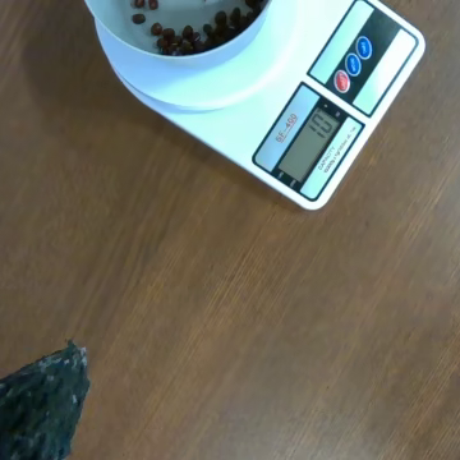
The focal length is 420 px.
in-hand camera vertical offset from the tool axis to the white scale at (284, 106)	up by 22 mm
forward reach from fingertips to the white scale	233 mm
